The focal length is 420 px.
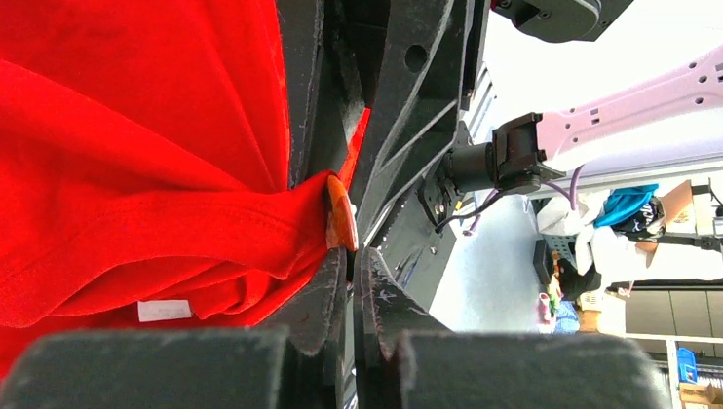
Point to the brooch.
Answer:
(341, 216)

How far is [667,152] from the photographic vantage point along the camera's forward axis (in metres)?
0.688

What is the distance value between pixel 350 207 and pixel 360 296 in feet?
0.179

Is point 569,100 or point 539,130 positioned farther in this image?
point 569,100

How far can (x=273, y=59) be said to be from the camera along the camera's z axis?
284mm

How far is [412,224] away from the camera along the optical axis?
1.632 ft

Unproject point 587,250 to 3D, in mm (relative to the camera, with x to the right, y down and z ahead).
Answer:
(485, 99, 894)

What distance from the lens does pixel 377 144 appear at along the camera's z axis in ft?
0.472

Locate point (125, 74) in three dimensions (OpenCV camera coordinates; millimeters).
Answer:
(-135, -75, 238)

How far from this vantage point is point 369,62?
17.1cm

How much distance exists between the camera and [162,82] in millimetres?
248

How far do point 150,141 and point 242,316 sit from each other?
109mm

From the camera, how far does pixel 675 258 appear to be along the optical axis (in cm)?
100.7

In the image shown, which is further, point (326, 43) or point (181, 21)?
point (181, 21)

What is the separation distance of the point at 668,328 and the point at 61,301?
5084 mm

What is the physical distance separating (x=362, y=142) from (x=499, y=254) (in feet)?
2.054

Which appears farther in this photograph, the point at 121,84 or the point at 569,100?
the point at 569,100

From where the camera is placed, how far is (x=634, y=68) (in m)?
0.701
